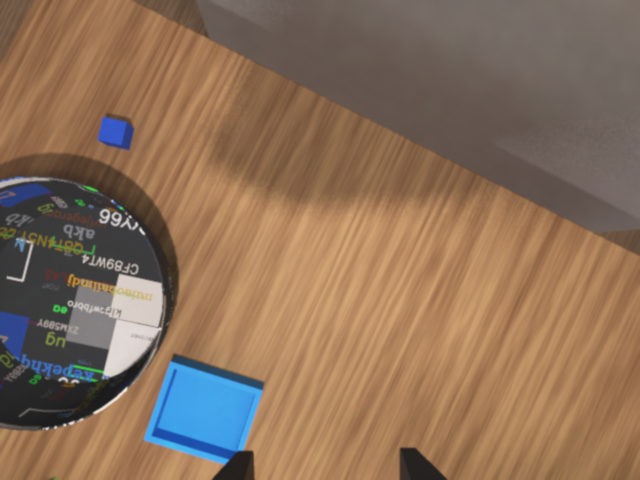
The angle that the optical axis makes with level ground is 86 degrees.
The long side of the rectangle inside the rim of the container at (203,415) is 80 millimetres.
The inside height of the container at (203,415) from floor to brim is 22 millimetres.
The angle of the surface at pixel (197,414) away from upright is 90 degrees.
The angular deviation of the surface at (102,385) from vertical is 16 degrees.
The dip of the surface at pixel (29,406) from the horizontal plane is 82 degrees.
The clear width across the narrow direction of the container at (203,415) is 65 millimetres.
